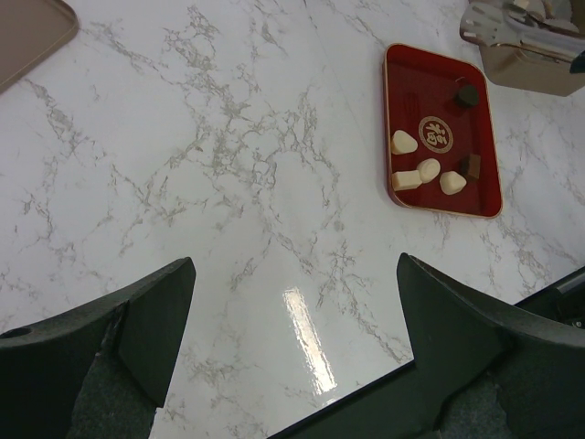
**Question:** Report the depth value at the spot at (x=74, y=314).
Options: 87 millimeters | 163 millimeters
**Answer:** 87 millimeters

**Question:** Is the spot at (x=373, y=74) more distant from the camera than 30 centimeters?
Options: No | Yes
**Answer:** Yes

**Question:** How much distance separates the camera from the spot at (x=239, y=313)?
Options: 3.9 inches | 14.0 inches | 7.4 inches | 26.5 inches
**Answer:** 14.0 inches

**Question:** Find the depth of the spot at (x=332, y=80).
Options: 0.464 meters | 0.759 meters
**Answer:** 0.464 meters

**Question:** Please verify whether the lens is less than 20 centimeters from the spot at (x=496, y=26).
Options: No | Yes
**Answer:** No

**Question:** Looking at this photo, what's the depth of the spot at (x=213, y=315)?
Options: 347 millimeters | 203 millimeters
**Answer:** 347 millimeters

